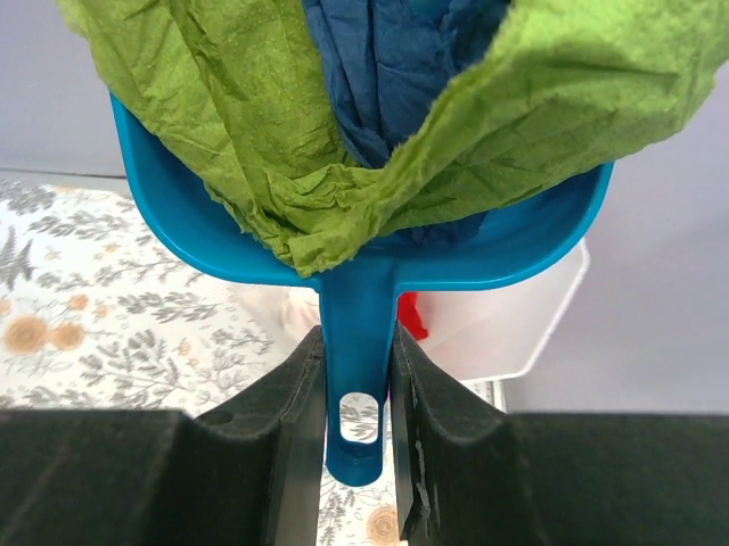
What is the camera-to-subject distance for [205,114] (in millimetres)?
101

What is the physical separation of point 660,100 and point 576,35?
0.069 ft

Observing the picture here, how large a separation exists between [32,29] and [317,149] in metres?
0.397

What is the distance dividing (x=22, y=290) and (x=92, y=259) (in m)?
0.076

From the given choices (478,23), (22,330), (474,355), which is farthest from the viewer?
(22,330)

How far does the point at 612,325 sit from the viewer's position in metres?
0.392

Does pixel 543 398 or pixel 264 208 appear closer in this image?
pixel 264 208

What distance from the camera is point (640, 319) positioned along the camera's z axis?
1.184 ft

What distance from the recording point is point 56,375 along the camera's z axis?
1.508 feet

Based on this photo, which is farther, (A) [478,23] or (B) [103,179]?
(B) [103,179]

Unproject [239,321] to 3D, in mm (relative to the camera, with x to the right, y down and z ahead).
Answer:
(-143, 50, 510)

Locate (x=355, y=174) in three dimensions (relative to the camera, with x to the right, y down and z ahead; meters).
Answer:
(-0.002, -0.024, 0.103)

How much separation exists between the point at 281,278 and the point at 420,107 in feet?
0.176

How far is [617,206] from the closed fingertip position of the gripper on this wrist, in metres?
0.342

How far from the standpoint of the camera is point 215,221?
4.94 inches

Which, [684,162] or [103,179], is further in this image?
[103,179]

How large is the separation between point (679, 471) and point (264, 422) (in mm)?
57

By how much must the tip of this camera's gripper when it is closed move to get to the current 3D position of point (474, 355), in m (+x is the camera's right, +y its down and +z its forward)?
(0.072, 0.031, 0.138)

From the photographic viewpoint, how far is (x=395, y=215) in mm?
111

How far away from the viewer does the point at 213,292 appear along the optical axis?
1.693 ft

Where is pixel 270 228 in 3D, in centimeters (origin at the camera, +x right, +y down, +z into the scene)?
(-2.4, -1.3, 11.3)

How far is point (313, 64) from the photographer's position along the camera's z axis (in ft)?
0.350

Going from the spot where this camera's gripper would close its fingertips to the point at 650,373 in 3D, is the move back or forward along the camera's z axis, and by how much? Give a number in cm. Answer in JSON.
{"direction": "forward", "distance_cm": 19.9}

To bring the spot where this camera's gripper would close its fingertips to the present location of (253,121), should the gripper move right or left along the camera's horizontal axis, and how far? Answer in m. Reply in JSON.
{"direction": "left", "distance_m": 0.026}

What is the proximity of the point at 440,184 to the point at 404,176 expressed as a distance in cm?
1.2

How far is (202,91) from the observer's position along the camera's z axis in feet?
0.327

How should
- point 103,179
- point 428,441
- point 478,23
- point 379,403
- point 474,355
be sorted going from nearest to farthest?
point 428,441
point 478,23
point 379,403
point 474,355
point 103,179
